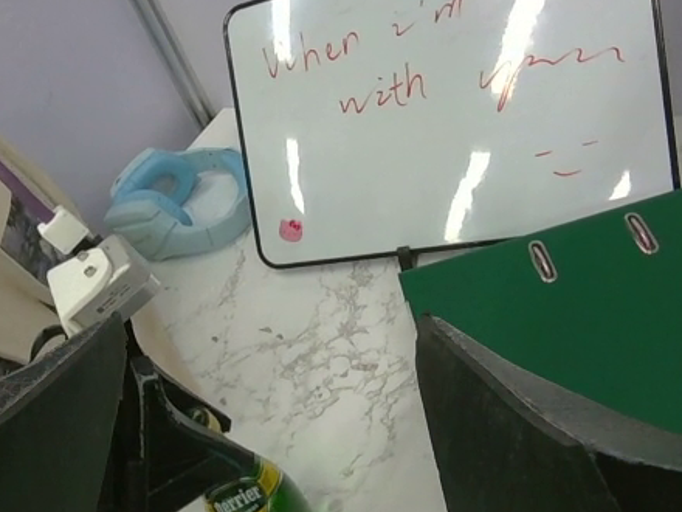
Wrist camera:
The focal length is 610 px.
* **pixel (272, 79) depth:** 66 cm
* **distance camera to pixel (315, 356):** 61 cm
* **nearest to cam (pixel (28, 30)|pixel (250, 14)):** Pixel (250, 14)
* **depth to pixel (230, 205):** 83 cm
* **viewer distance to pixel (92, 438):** 12 cm
